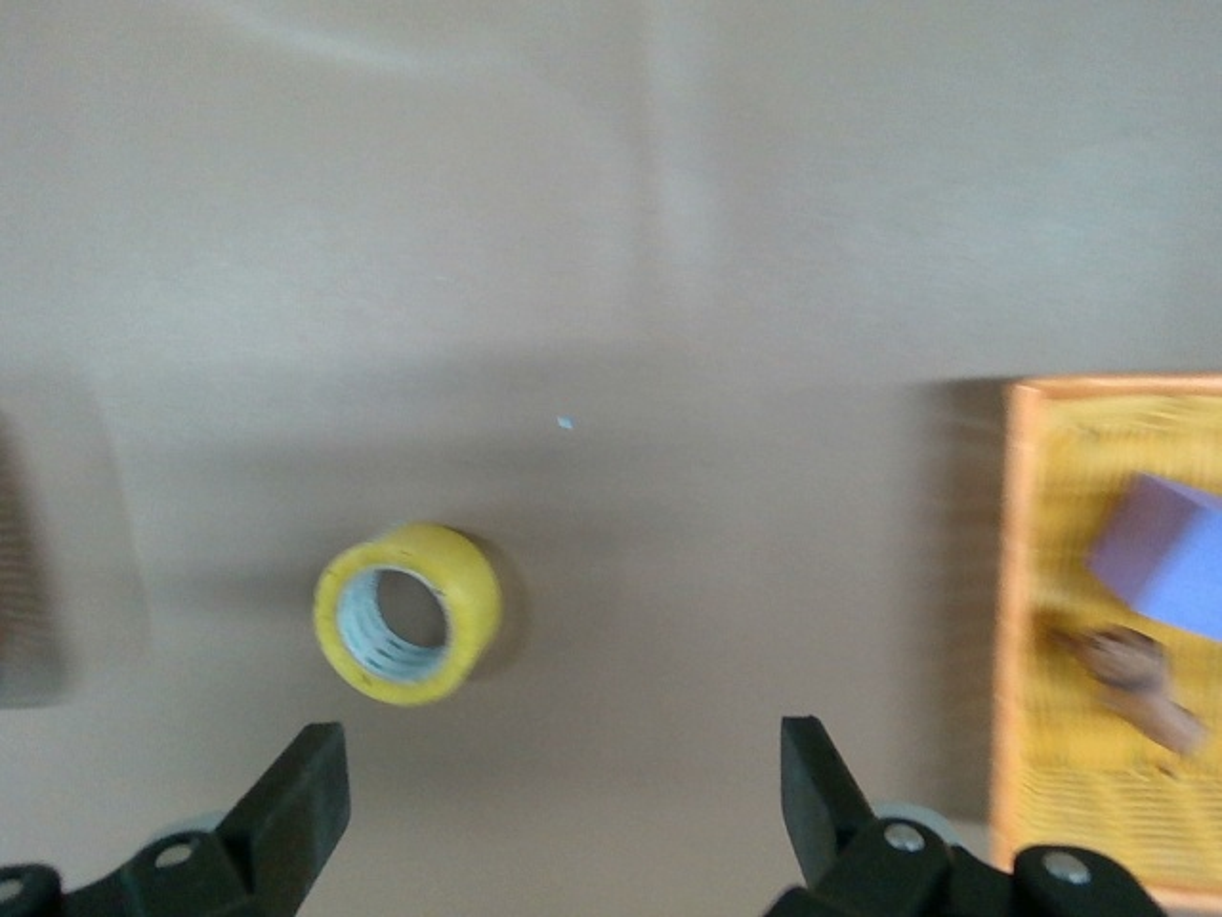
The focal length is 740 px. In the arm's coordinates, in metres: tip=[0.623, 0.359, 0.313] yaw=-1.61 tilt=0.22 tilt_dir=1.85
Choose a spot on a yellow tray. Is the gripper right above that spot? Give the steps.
Yellow tray: at (1079, 778)
Spot straight below the gripper: (694, 469)
Gap right in the image: about 0.234 m
Gap up in the image: about -0.184 m
Image right, in the arm's axes = (cos(yaw), sin(yaw)) = (cos(-1.61), sin(-1.61)) = (-0.039, -0.999)
Image up, in the arm's axes = (-sin(yaw), cos(yaw)) = (0.999, -0.039)
Move = gap right * image right + gap up * image up = 0.234 * (-0.039, -0.999) + (-0.184) * (0.999, -0.039) = (-0.193, -0.227) m
Goal = tip + move = (0.623, 0.359) + (-0.193, -0.227) = (0.430, 0.132) m
Length of the move = sqrt((-0.193)^2 + (-0.227)^2) = 0.298 m
Lined up (within 0.02 m)? 0.298 >= 0.02, so no
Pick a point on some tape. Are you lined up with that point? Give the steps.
Tape: at (392, 669)
Spot straight below the gripper: (694, 469)
Gap right in the image: about -0.179 m
Gap up in the image: about -0.117 m
Image right, in the arm's axes = (cos(yaw), sin(yaw)) = (cos(-1.61), sin(-1.61)) = (-0.039, -0.999)
Image up, in the arm's axes = (-sin(yaw), cos(yaw)) = (0.999, -0.039)
Move = gap right * image right + gap up * image up = -0.179 * (-0.039, -0.999) + (-0.117) * (0.999, -0.039) = (-0.110, 0.183) m
Goal = tip + move = (0.623, 0.359) + (-0.110, 0.183) = (0.513, 0.542) m
Length of the move = sqrt((-0.110)^2 + 0.183^2) = 0.214 m
Lined up (within 0.02 m)? 0.214 >= 0.02, so no
